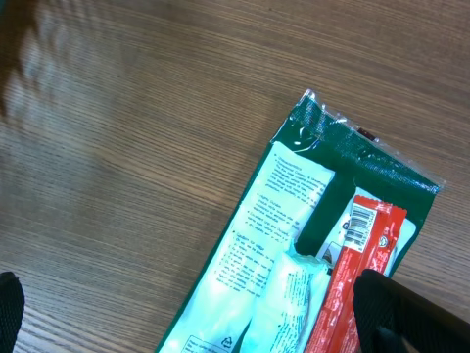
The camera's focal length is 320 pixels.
Which way, and how far, should the hand shift sideways to be centered on the red packet?
A) 14.4 cm left
B) 14.4 cm right
Answer: B) 14.4 cm right
how far left-right is the green pack relative to the hand
A) 11.1 cm right
B) 11.1 cm left
Answer: A) 11.1 cm right
What forward advance puts the fingertips level with the red packet?
A) 29.1 cm
B) 13.0 cm
C) 19.5 cm
Answer: B) 13.0 cm
